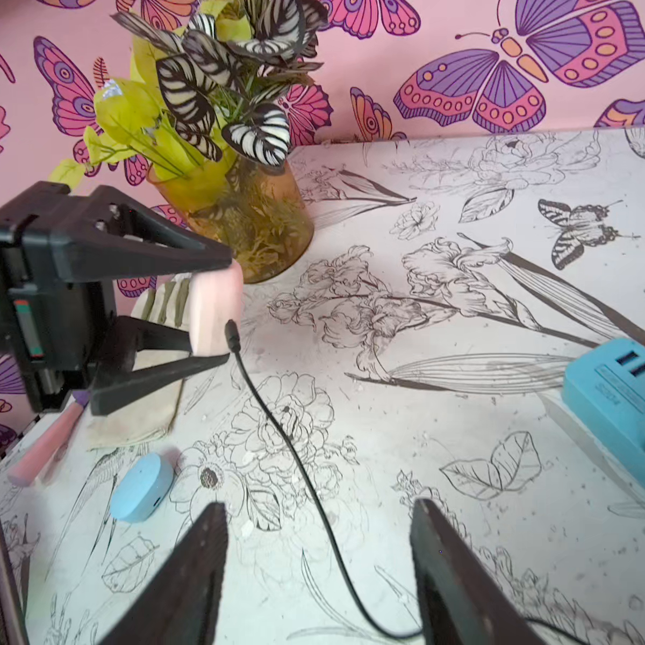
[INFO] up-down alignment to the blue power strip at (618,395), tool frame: down 0.050 m
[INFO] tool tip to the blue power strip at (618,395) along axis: 0.115 m
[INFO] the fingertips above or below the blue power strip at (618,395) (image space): below
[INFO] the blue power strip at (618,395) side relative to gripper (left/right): right
